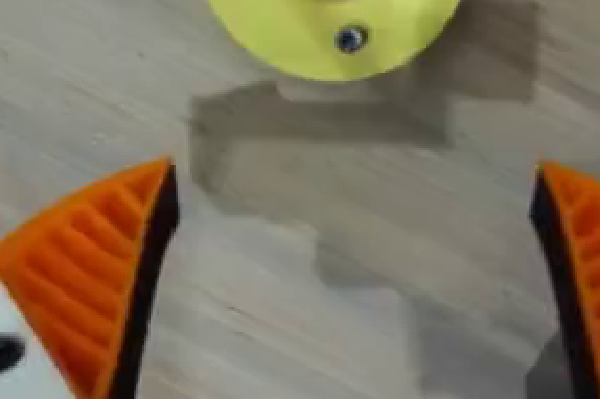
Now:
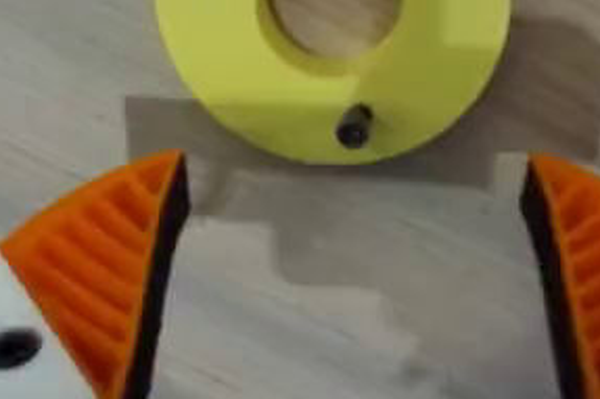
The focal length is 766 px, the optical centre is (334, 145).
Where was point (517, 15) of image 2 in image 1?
out of view
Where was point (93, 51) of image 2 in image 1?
out of view
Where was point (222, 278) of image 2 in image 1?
[239, 205]
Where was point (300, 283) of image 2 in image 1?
[306, 207]
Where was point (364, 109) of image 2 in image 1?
[360, 30]
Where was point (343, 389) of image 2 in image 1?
[344, 314]
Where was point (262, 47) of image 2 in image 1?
out of view
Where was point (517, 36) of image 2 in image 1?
out of view
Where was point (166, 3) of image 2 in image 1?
out of view
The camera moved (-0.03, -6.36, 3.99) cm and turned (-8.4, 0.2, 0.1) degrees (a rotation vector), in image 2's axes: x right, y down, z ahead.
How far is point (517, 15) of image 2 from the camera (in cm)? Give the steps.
Same point in image 1: out of view, so can't triangulate
Depth by eye ≈ 20.4 cm
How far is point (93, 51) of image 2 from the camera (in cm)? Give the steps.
Same point in image 1: out of view, so can't triangulate
Depth by eye ≈ 21.9 cm
